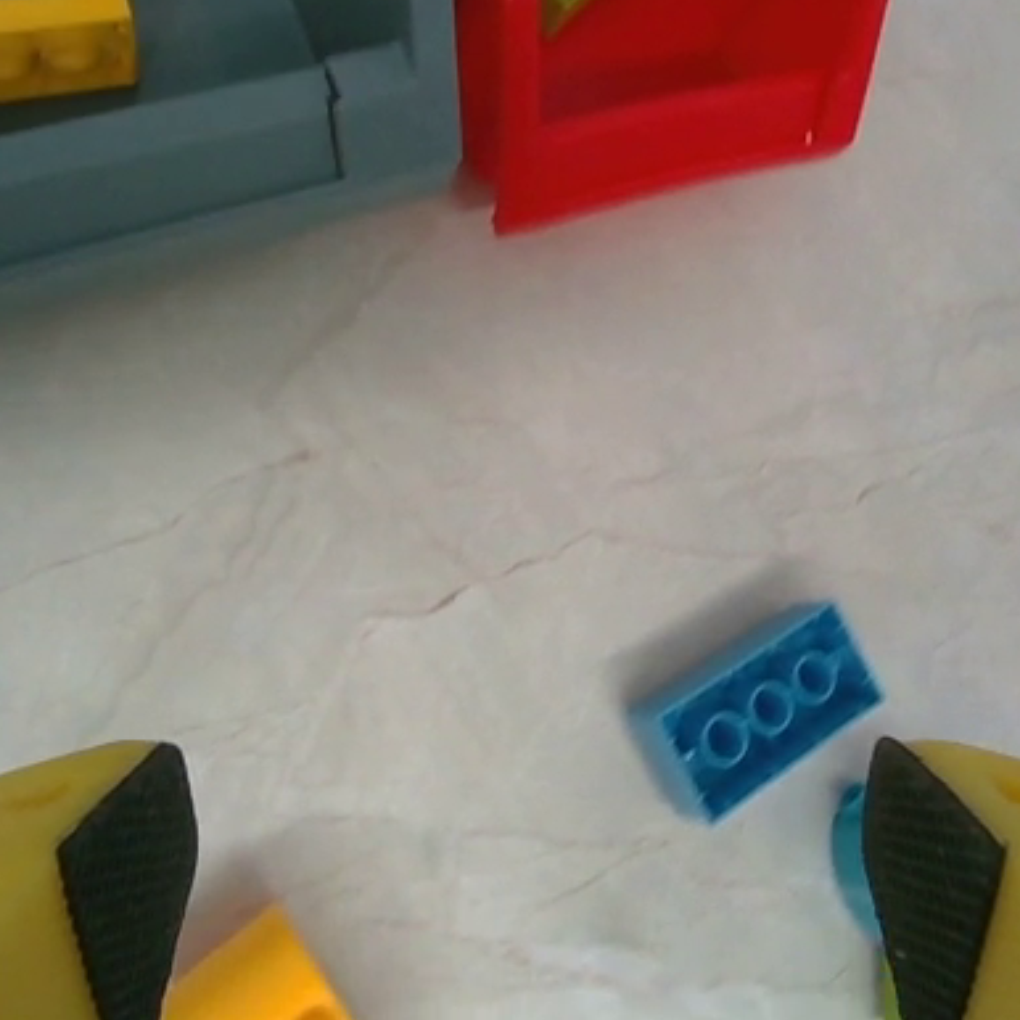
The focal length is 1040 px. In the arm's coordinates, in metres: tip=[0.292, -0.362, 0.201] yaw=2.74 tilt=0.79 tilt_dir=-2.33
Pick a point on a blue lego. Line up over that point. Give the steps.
Blue lego: at (759, 709)
Going straight down, the gripper lands at: (279, 736)
Gap right in the image ≈ 0.126 m
Gap up in the image ≈ 0.006 m
Image right, in the arm's axes = (cos(yaw), sin(yaw)) = (cos(2.74), sin(2.74)) = (-0.920, 0.391)
Image up, in the arm's axes = (-sin(yaw), cos(yaw)) = (-0.391, -0.920)
Move = gap right * image right + gap up * image up = 0.126 * (-0.920, 0.391) + 0.006 * (-0.391, -0.920) = (-0.118, 0.044) m
New position = tip + move = (0.292, -0.362) + (-0.118, 0.044) = (0.174, -0.318) m
Length of the move = sqrt((-0.118)^2 + 0.044^2) = 0.126 m
Already lined up (within 0.02 m)? 0.126 >= 0.02, so no
